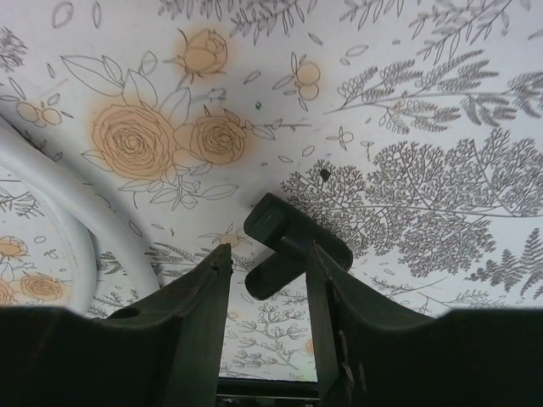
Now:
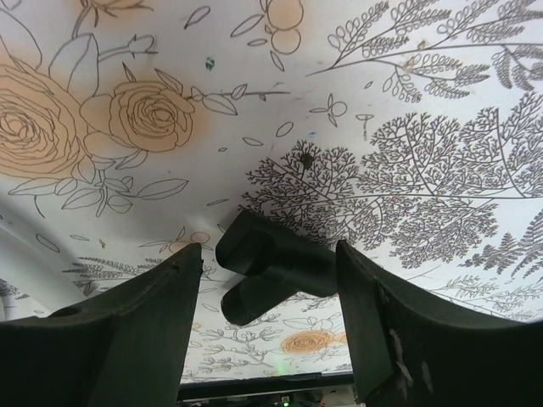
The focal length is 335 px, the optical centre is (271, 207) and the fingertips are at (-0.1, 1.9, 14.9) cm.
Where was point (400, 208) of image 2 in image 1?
[402, 218]
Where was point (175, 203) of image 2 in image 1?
[227, 203]
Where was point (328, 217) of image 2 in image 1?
[343, 223]
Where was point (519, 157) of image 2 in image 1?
[501, 180]
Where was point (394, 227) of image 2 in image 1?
[400, 236]
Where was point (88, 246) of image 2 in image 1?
[162, 233]
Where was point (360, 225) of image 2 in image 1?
[370, 231]
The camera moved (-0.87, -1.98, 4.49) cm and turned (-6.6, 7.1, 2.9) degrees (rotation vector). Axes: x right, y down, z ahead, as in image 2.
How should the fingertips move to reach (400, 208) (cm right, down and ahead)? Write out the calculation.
In image 1: (402, 218)
Lens distortion: small
With the camera's turn undone = (402, 218) rotated by (6.6, -7.1, -2.9) degrees = (356, 174)
Parallax in x = 356 − 400 = -44 px
Pixels from centre = 356 − 271 = 85 px
Depth = (focal length × move right − pixels from centre × move ahead) / parallax = (335 × (-0.87) − 85 × 4.49) / (-44) = (-291.45 − 381.65) / (-44) = -673.1 / (-44) = 15.3 cm
Right of the camera = (x − centre x) × depth / focal length = (400 − 271) × 15.3 / 335 = 5.9 cm
Down from the camera = (y − centre y) × depth / focal length = (208 − 207) × 15.3 / 335 = 0.0 cm
Offset = (right, down, depth) − fingertips = (5.9, 0.0, 15.3) − (-0.1, 1.9, 14.9) = (6.0, -1.9, 0.4) cm
Between the fingers? no
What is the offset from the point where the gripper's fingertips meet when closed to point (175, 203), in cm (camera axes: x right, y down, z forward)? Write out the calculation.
In image 1: (227, 203)
Lens distortion: small
With the camera's turn undone = (227, 203) rotated by (6.6, -7.1, -2.9) degrees = (182, 167)
Parallax in y = 167 − 203 = -36 px
Pixels from centre = 167 − 207 = -40 px
Depth = (focal length × move down − pixels from centre × move ahead) / parallax = (335 × (-1.98) − (-40) × 4.49) / (-36) = (-663.3 − (-179.6)) / (-36) = -483.7 / (-36) = 13.4 cm
Right of the camera = (x − centre x) × depth / focal length = (175 − 271) × 13.4 / 335 = -3.8 cm
Down from the camera = (y − centre y) × depth / focal length = (203 − 207) × 13.4 / 335 = -0.2 cm
Offset = (right, down, depth) − fingertips = (-3.8, -0.2, 13.4) − (-0.1, 1.9, 14.9) = (-3.7, -2.1, -1.5) cm
Between the fingers? no
